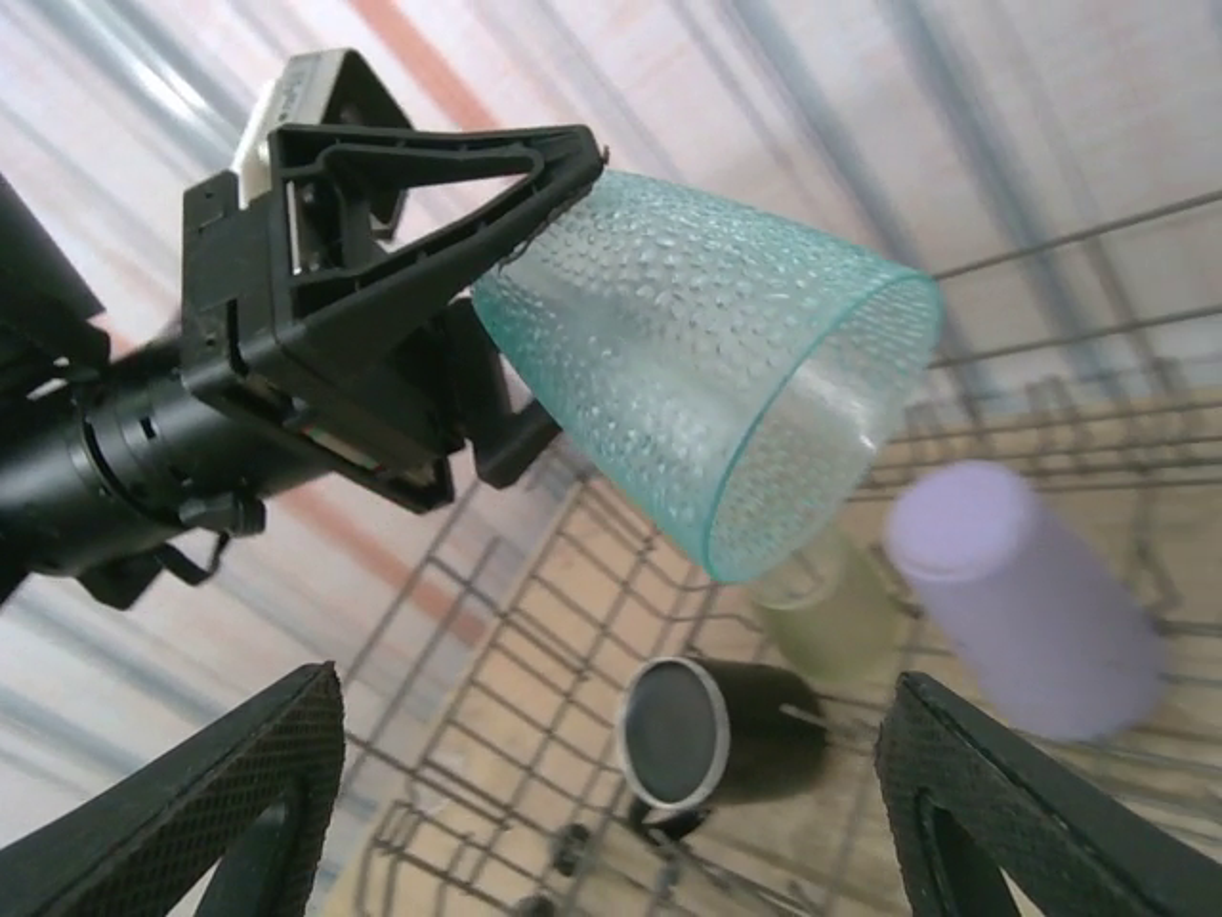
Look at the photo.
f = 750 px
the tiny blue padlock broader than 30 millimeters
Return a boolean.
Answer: I don't see any tiny blue padlock in this image.
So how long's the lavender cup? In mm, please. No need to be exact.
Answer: Approx. 146 millimeters
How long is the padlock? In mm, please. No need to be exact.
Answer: I'd need a view that shows the padlock, and this one doesn't.
